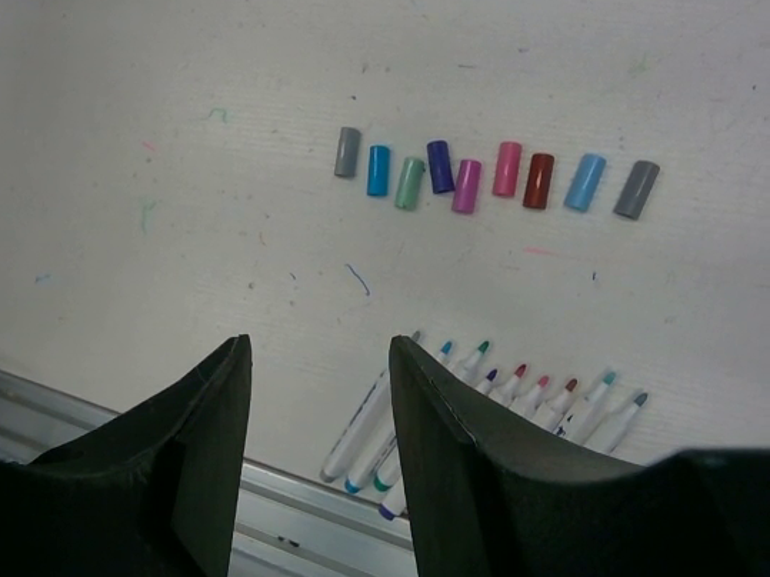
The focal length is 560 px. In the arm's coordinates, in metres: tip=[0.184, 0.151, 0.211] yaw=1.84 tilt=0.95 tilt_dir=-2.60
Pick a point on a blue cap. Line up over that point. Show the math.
Blue cap: at (590, 169)
Spot straight below the gripper: (440, 286)
Offset right in the image ≈ 0.082 m
Offset up in the image ≈ 0.064 m
Image right, in the arm's axes = (cos(yaw), sin(yaw)) = (cos(1.84), sin(1.84)) = (-0.266, 0.964)
Image up, in the arm's axes = (-sin(yaw), cos(yaw)) = (-0.964, -0.266)
Move = offset right × image right + offset up × image up = 0.082 × (-0.266, 0.964) + 0.064 × (-0.964, -0.266) = (-0.084, 0.062) m
Goal = tip + move = (0.184, 0.151) + (-0.084, 0.062) = (0.100, 0.213) m
Distance to move = √((-0.084)² + 0.062²) = 0.104 m
Lined up already (within 0.02 m)? 0.104 ≥ 0.02, so no
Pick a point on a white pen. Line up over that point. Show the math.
White pen: at (609, 433)
Spot straight below the gripper: (440, 286)
Offset right in the image ≈ 0.090 m
Offset up in the image ≈ -0.077 m
Image right, in the arm's axes = (cos(yaw), sin(yaw)) = (cos(1.84), sin(1.84)) = (-0.266, 0.964)
Image up, in the arm's axes = (-sin(yaw), cos(yaw)) = (-0.964, -0.266)
Move = offset right × image right + offset up × image up = 0.090 × (-0.266, 0.964) + (-0.077) × (-0.964, -0.266) = (0.050, 0.107) m
Goal = tip + move = (0.184, 0.151) + (0.050, 0.107) = (0.234, 0.258) m
Distance to move = √(0.050² + 0.107²) = 0.118 m
Lined up already (within 0.02 m)? 0.118 ≥ 0.02, so no
